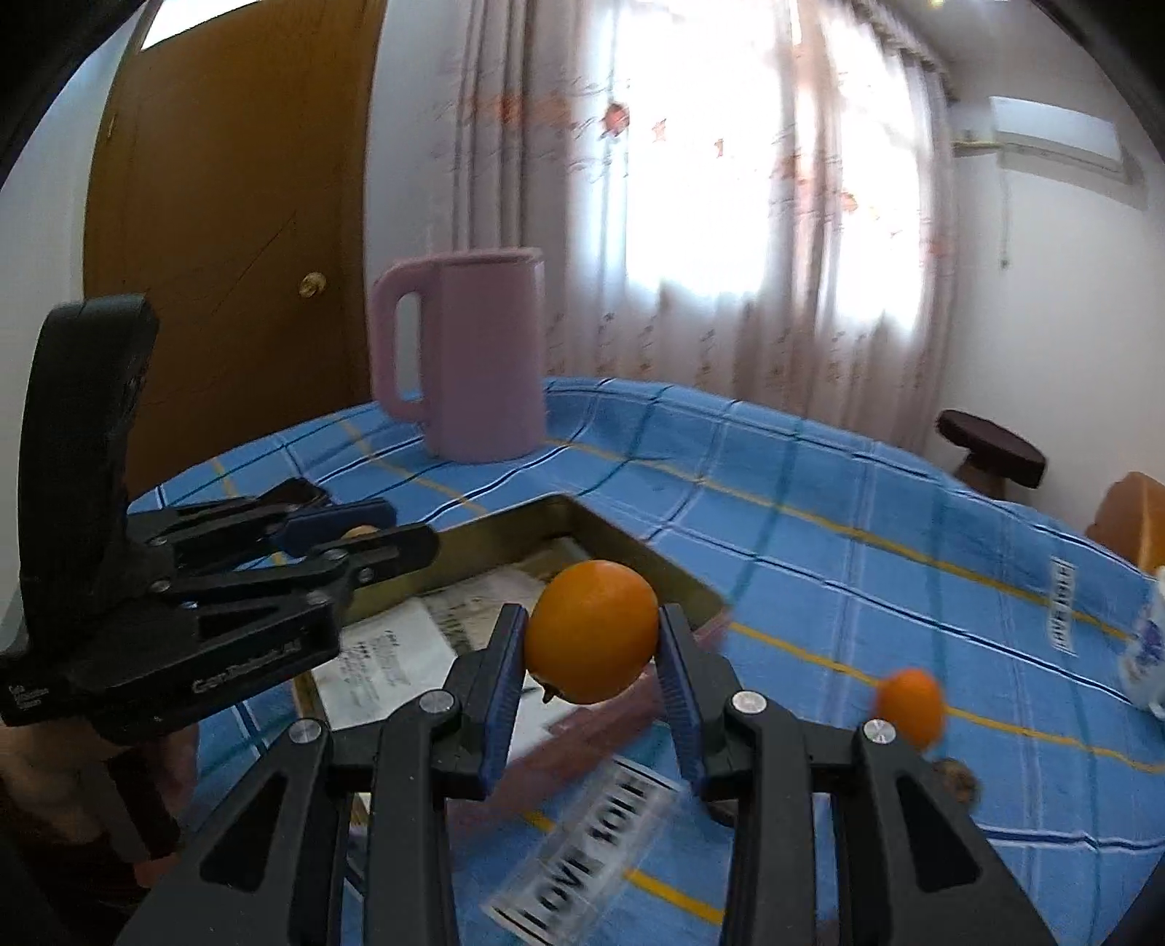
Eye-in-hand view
Prompt: To tow the blue checked cloth @ (855,563) further from the centre of the photo, which side of it should the rope be tied to, left or right?
Options: right | left
Response: right

Prompt: Is the statement that the small orange fruit @ (592,632) outsizes the pink pitcher in real life untrue?
Options: yes | no
Response: yes

Prompt: If a slot were cut just big enough for the small orange fruit @ (592,632) to pass through lying flat, could the pink pitcher also pass through it?
Options: yes | no
Response: no

Prompt: Flicking between left and right images of a stereo camera here, which would appear to jump less: the small orange fruit @ (592,632) or the pink pitcher?
Options: the pink pitcher | the small orange fruit
Response: the pink pitcher

